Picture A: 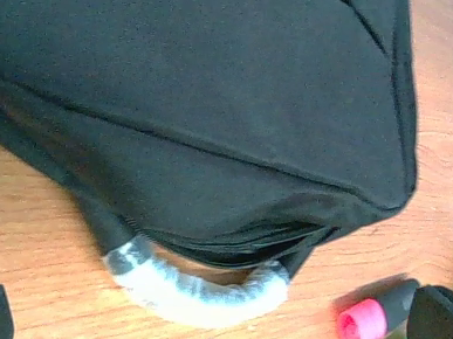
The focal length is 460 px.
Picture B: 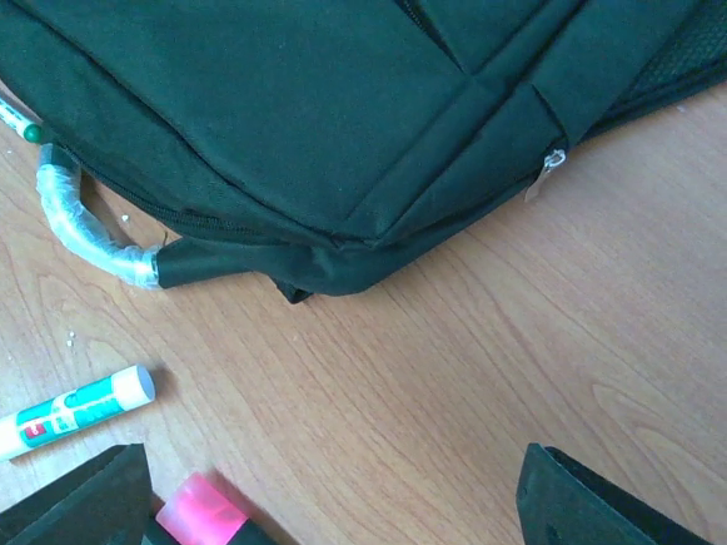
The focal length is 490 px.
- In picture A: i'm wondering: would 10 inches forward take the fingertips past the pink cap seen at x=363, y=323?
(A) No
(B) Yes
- B
